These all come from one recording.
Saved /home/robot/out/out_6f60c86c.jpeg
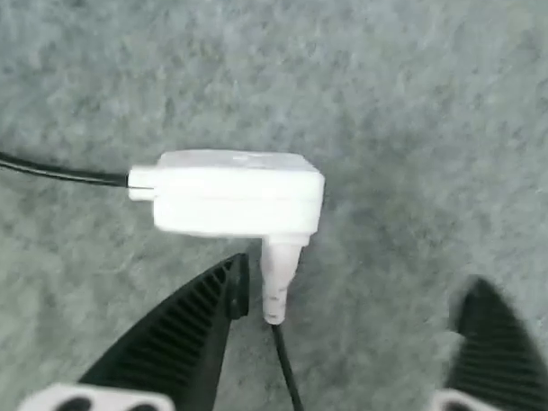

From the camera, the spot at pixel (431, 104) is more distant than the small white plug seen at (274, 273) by 2.9 centimeters.
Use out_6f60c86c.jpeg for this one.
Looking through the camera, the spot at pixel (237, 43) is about 13.9 centimeters away.
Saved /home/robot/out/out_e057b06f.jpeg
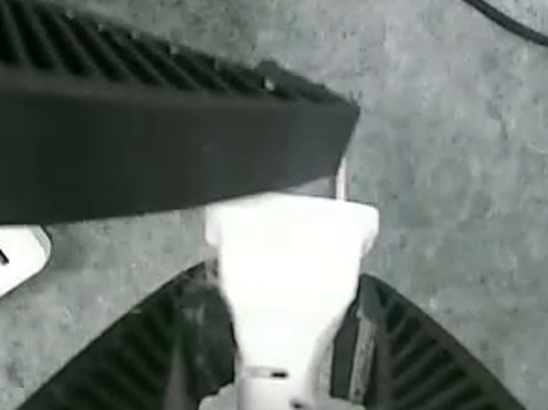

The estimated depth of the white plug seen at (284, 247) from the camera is 12.0 centimeters.
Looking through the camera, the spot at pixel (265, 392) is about 12.2 centimeters away.
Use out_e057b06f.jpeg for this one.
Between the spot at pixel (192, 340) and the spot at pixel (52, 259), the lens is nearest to the spot at pixel (192, 340).
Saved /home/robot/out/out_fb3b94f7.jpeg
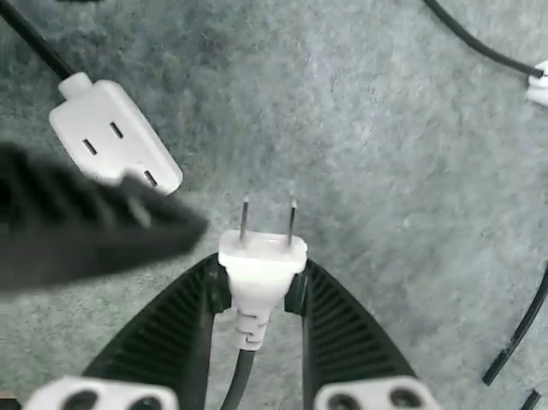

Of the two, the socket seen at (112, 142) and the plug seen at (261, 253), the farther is the socket.
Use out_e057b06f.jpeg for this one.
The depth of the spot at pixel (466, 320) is 25.9 centimeters.
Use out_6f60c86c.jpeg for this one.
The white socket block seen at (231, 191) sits 11.7 centimeters from the camera.
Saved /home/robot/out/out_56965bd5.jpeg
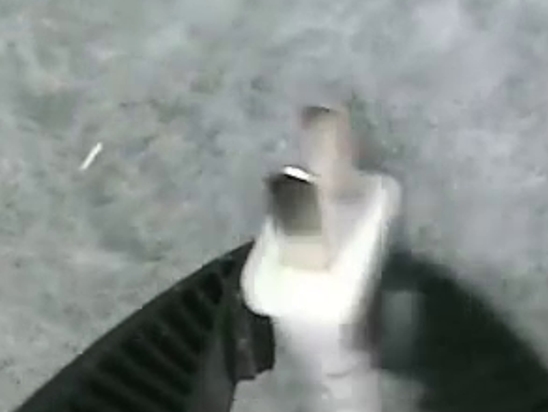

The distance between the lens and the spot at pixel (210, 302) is 11.6 centimeters.
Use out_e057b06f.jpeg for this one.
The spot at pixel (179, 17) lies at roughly 22.7 centimeters from the camera.
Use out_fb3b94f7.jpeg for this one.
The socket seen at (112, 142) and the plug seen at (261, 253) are 8.1 centimeters apart.
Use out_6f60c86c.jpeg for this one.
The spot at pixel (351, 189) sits 16.1 centimeters from the camera.
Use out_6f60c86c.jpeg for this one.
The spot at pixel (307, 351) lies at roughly 16.6 centimeters from the camera.
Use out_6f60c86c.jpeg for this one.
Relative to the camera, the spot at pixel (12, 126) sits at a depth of 12.2 centimeters.
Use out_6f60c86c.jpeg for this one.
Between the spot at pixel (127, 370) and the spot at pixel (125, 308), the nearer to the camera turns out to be the spot at pixel (127, 370).
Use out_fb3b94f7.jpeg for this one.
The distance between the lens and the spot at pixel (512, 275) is 22.3 centimeters.
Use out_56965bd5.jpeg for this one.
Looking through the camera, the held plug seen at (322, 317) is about 11.0 centimeters away.
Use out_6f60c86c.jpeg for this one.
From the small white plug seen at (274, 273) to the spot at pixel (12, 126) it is 9.2 centimeters.
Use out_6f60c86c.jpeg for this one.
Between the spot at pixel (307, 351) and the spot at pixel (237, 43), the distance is 12.1 centimeters.
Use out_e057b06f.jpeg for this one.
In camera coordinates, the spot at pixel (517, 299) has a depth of 26.2 centimeters.
